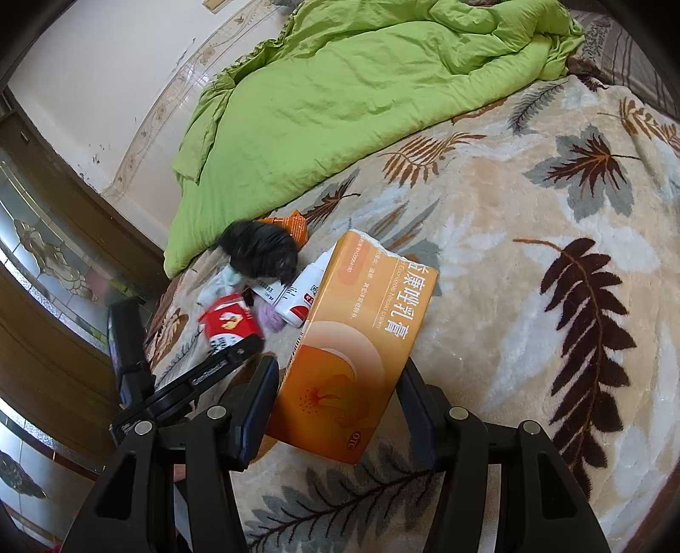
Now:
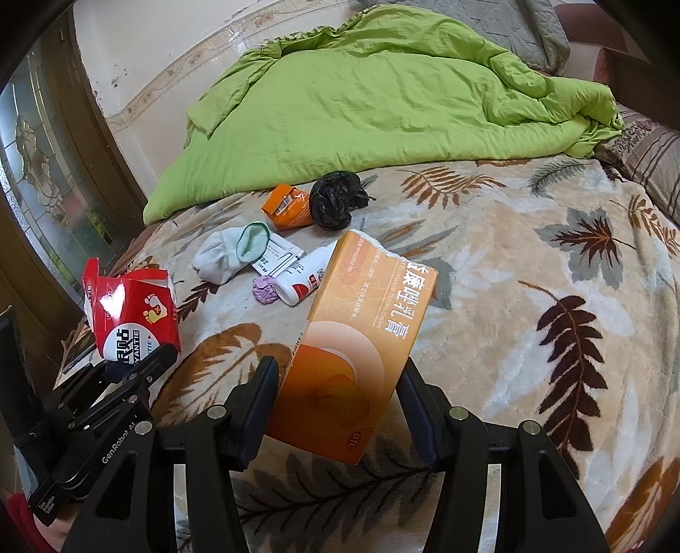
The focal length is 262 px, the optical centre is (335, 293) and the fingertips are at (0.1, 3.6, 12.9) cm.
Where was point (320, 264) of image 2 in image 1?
[312, 281]
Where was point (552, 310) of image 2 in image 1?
[557, 264]
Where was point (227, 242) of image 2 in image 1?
[225, 276]
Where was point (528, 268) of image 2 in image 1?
[522, 221]
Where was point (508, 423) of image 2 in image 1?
[510, 418]
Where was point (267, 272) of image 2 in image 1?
[274, 299]
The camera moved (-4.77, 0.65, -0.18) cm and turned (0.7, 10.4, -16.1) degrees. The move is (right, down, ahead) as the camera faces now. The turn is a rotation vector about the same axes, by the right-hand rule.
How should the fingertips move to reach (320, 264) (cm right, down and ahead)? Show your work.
Same point in image 1: (312, 281)
Lens distortion: small
Without the rotation = (312, 281) rotated by (-0.7, -10.4, 16.1) degrees = (267, 271)
Disparity in x = 267 - 320 = -53 px
Pixels from centre = 267 - 335 = -68 px
Depth = (focal length × move right - pixels from centre × move ahead) / disparity = (262 × (-4.77) - (-68) × (-0.18)) / (-53) = (-1249.74 - 12.24) / (-53) = -1261.98 / (-53) = 23.8 cm
Right of the camera = (x - centre x) × depth / focal length = (320 - 335) × 23.8 / 262 = -1.4 cm
Down from the camera = (y - centre y) × depth / focal length = (264 - 293) × 23.8 / 262 = -2.6 cm
From the fingertips = (right, down, depth) - fingertips = (-1.4, -2.6, 23.8) - (0.1, 3.6, 12.9) = (-1.5, -6.2, 10.9) cm
Between the fingers? no
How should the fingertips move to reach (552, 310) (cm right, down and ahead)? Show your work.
Same point in image 1: (557, 264)
Lens distortion: too large to triangulate
Estimated depth ≈ 14.8 cm
Right of the camera ≈ 16.6 cm
Down from the camera ≈ 1.2 cm
From the fingertips = (right, down, depth) - fingertips = (16.6, 1.2, 14.8) - (0.1, 3.6, 12.9) = (16.5, -2.4, 1.9) cm
Between the fingers? no
